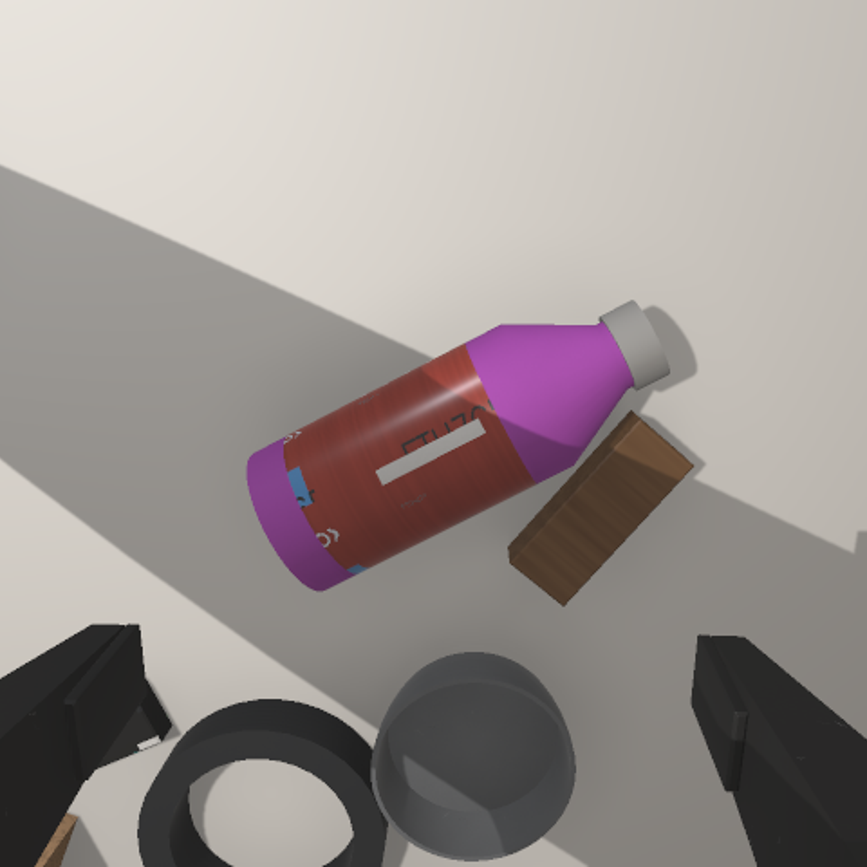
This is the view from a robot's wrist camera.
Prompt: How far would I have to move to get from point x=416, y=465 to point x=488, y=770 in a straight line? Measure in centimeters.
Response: Approximately 16.1 cm

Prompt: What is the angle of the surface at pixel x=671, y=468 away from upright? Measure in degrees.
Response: Approximately 90°

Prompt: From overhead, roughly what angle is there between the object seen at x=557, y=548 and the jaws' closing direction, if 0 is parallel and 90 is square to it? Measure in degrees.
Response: Approximately 51°

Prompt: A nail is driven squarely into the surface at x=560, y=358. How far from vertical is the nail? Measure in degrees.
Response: Approximately 41°

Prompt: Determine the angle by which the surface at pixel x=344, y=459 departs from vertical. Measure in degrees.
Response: Approximately 58°

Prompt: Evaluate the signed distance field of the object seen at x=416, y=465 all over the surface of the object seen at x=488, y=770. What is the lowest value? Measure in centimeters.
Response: Approximately 5.5 cm

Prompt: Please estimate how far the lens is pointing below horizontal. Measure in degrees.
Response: Approximately 78°

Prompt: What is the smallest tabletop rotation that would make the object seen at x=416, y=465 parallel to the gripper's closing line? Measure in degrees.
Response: Approximately 29°

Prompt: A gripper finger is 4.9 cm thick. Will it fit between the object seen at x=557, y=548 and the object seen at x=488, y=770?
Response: No

